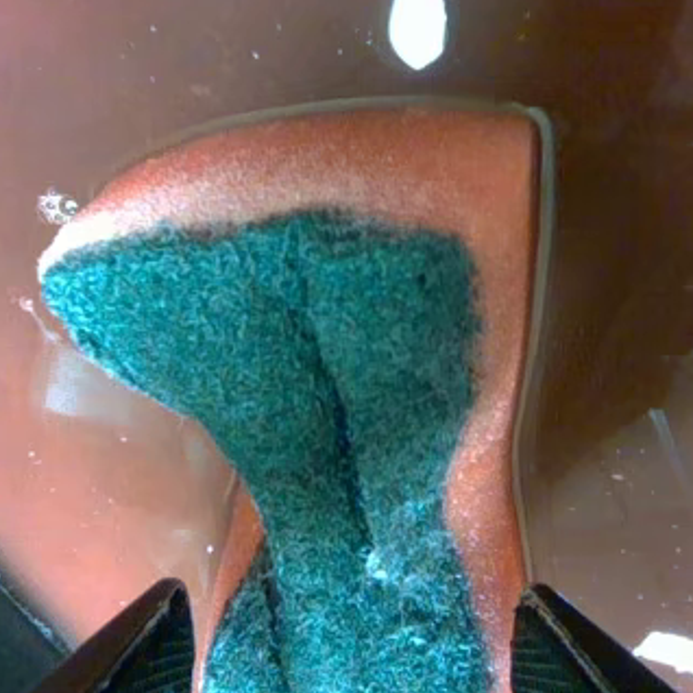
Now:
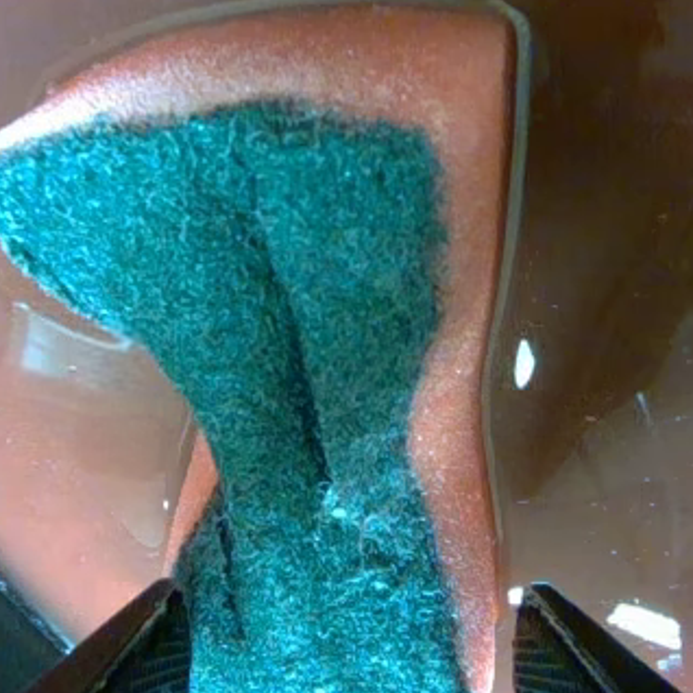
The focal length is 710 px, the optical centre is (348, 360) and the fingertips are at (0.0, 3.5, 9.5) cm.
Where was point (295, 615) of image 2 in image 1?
[339, 672]
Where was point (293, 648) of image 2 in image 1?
out of view
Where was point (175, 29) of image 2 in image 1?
[224, 129]
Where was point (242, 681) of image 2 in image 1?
out of view
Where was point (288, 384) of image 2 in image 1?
[335, 460]
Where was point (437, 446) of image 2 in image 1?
[471, 507]
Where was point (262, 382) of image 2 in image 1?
[312, 460]
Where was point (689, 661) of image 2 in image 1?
out of view
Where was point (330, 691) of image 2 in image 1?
out of view
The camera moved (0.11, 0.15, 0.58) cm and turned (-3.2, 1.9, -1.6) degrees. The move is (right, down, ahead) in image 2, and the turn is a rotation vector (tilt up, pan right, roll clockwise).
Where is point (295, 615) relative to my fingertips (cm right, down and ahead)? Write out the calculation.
Match in image 1: (339, 672)
Lens distortion: small, but the point shifts too little to triangulate reliably
Depth by eye ≈ 9.1 cm
Right of the camera = (x − centre x) × depth / focal length = (295 − 348) × 9.1 / 710 = -0.7 cm
Down from the camera = (y − centre y) × depth / focal length = (615 − 360) × 9.1 / 710 = 3.3 cm
From the fingertips = (right, down, depth) − fingertips = (-0.7, 3.3, 9.1) − (0.0, 3.5, 9.5) = (-0.7, -0.2, -0.4) cm
Between the fingers? yes
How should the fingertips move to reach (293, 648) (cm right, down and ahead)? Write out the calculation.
Match in image 1: out of view, so can't triangulate
Depth by eye ≈ 9.4 cm
Right of the camera = (x − centre x) × depth / focal length = (293 − 348) × 9.4 / 710 = -0.7 cm
Down from the camera = (y − centre y) × depth / focal length = (648 − 360) × 9.4 / 710 = 3.8 cm
From the fingertips = (right, down, depth) − fingertips = (-0.7, 3.8, 9.4) − (0.0, 3.5, 9.5) = (-0.7, 0.3, -0.1) cm
Between the fingers? yes
